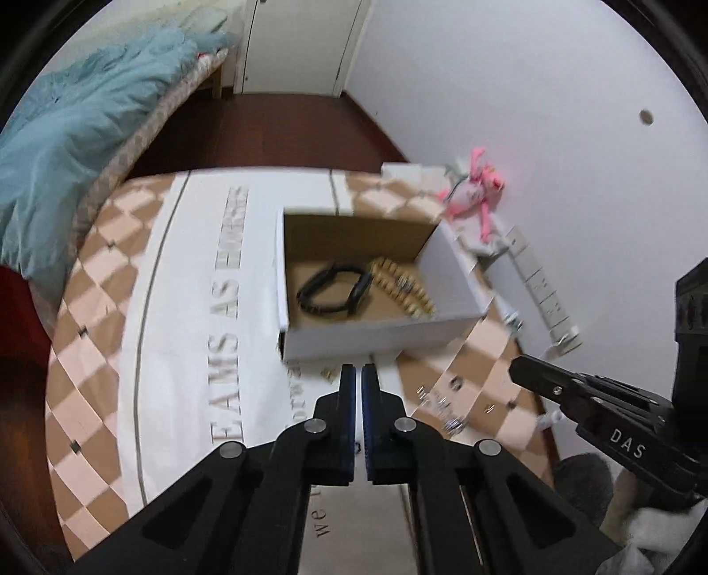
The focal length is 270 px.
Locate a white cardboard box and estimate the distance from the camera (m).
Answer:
(376, 331), 0.206 m

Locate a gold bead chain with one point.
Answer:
[402,287]

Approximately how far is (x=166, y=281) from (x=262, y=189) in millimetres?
187

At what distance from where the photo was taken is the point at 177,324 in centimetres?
21.8

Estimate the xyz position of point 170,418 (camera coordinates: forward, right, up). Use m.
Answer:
(0.173, -0.155, -0.099)

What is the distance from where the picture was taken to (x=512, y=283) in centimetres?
82.2

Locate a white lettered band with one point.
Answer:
[221, 310]

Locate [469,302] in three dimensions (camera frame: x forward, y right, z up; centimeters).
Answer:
(25.0, 11.2, -0.2)

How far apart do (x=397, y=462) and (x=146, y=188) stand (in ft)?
1.483

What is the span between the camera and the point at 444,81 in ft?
2.874

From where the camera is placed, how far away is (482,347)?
298 millimetres

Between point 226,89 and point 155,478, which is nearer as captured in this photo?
point 155,478

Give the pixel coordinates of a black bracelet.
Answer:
(332, 290)

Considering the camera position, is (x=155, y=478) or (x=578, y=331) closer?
(x=155, y=478)

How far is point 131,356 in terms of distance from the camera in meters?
0.186

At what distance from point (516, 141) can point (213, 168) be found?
4.032 ft

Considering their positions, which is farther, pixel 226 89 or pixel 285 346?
pixel 226 89

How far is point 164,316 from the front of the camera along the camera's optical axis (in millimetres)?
217

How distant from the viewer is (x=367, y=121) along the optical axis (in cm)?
160.3

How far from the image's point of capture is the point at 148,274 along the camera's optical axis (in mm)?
232

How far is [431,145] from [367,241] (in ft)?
3.590
